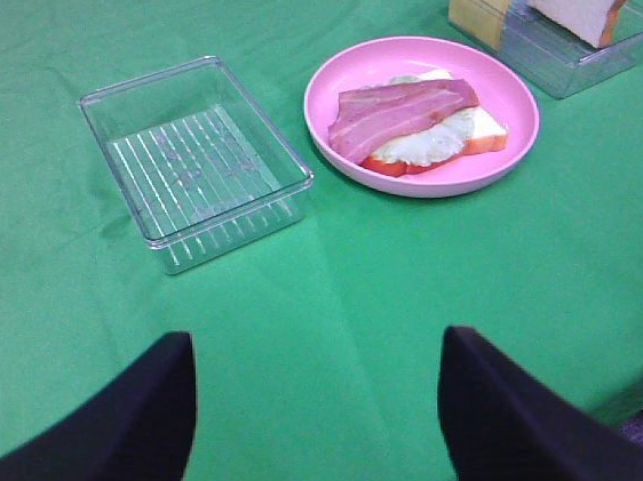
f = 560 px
Query: What is the distance between the camera and the point at (397,249) in cm? Digits only.
Result: 44.6
Query: How much depth separates the point at (264,475) from the point at (483,139) in cm? Digits only.
Result: 15.5
Query: I'm trying to tell which is farther from the camera, the tray near (197,155) or the point at (126,57).
Result: point at (126,57)
